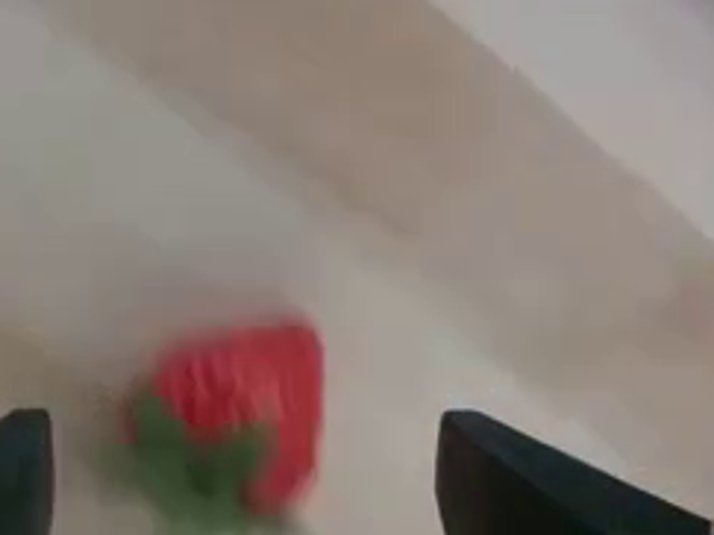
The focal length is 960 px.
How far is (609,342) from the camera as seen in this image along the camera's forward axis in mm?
195

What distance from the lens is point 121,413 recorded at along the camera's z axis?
0.529 ft

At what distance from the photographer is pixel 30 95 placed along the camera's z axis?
0.493 feet

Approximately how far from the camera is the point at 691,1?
0.193 meters

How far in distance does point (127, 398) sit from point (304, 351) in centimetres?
3.2

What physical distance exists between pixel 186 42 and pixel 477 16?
53 millimetres

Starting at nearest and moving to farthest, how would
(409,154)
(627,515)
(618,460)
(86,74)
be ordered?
(627,515) < (86,74) < (409,154) < (618,460)

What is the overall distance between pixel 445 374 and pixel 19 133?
88mm

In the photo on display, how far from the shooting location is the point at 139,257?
0.160 m

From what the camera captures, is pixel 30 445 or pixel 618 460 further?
pixel 618 460

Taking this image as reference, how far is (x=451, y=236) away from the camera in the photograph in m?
0.180

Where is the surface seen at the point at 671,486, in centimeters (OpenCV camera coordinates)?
(6.1, 4.4, 20.4)

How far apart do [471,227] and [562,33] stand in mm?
39

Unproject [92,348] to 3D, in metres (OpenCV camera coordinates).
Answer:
(-0.045, 0.014, 0.158)

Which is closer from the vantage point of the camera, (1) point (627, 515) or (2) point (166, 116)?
(1) point (627, 515)

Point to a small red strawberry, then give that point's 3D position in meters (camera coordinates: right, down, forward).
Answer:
(233, 421), at (-0.021, 0.026, 0.163)

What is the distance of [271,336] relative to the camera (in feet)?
0.550

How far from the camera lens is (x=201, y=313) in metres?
0.165
